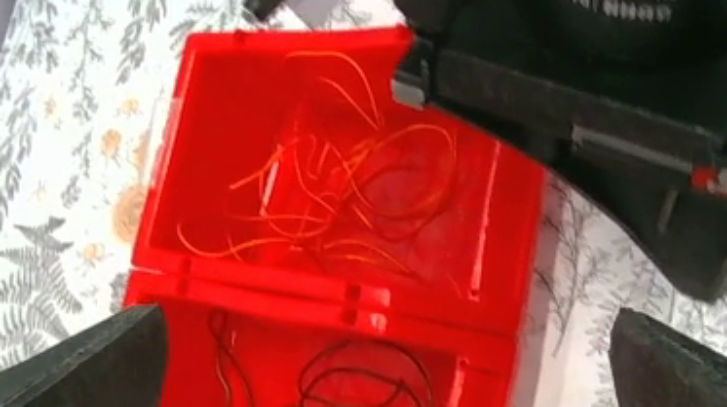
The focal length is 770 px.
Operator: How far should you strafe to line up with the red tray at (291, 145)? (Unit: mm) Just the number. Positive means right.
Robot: -59
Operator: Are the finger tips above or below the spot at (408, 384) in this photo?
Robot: above
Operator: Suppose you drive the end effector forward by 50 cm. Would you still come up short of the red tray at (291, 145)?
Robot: no
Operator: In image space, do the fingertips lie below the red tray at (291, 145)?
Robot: yes
